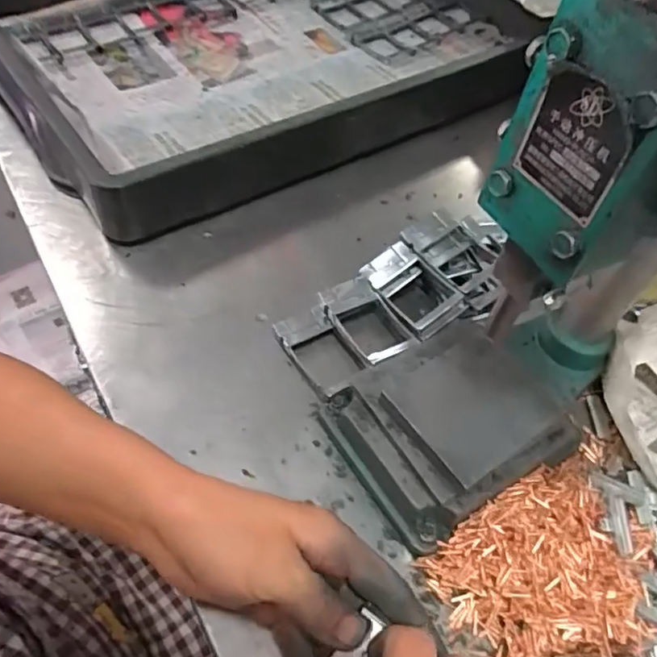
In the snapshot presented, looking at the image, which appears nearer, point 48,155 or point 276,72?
point 48,155

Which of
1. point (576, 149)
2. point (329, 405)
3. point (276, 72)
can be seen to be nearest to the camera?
point (576, 149)

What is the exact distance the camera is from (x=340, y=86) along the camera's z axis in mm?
556

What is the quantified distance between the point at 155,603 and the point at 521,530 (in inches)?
12.35

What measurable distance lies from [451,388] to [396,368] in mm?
36

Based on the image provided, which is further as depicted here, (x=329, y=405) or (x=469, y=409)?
(x=329, y=405)

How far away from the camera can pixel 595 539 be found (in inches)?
12.52

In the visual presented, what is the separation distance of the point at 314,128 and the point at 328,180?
5.5 centimetres

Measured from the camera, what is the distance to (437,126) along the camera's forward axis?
556mm

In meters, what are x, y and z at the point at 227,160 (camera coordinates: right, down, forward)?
(-0.076, -0.127, 0.425)

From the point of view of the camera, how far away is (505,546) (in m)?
0.31

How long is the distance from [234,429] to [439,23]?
543 millimetres

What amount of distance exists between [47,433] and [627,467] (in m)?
0.34

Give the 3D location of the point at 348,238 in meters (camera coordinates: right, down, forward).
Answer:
(0.016, -0.074, 0.458)

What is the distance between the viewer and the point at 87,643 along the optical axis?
1.184 ft

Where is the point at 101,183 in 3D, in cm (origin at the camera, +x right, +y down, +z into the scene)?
(-15.6, -10.0, 38.6)

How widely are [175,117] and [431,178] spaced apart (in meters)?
0.24

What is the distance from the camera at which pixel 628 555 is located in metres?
0.32

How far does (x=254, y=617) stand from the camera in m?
0.26

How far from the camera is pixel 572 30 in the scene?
0.17m

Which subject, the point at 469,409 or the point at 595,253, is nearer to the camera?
the point at 595,253

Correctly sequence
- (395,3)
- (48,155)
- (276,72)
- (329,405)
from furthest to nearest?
1. (395,3)
2. (276,72)
3. (48,155)
4. (329,405)

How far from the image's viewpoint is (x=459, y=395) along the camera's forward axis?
0.32 metres
